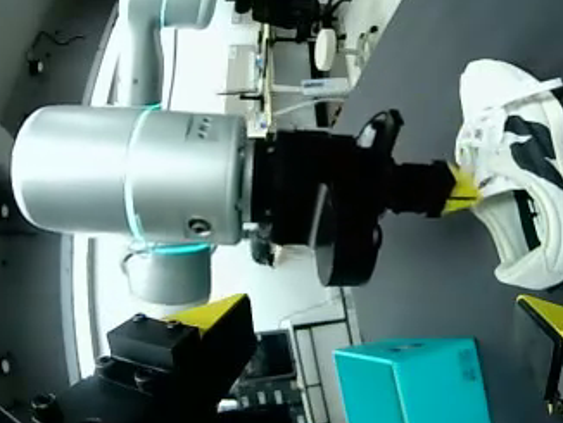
distance pixel x=278, y=339 to pixel x=341, y=126 (mm) = 2113
pixel x=323, y=7 depth from viewpoint (mm) = 3515
camera-to-pixel x=278, y=339 distance (mm) = 2752
pixel x=480, y=422 observed depth (mm) = 438
line length pixel x=323, y=7 to pixel x=411, y=385 (mm) = 3927
pixel x=261, y=327 / pixel x=491, y=114 distance (mm) = 3137
